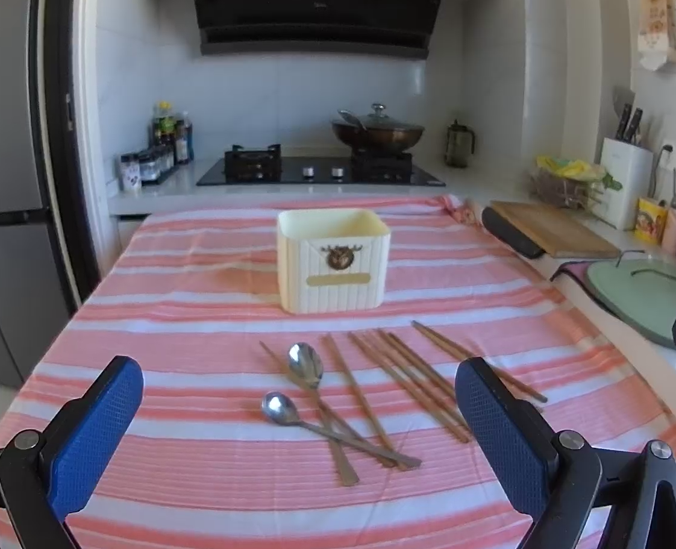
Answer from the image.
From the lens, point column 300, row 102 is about 1.375 metres away.
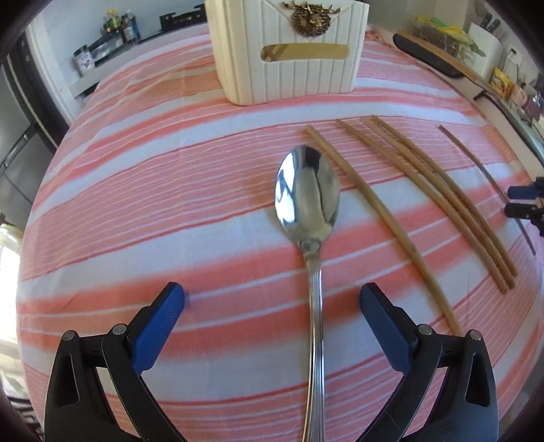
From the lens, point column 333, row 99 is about 0.196 metres away.
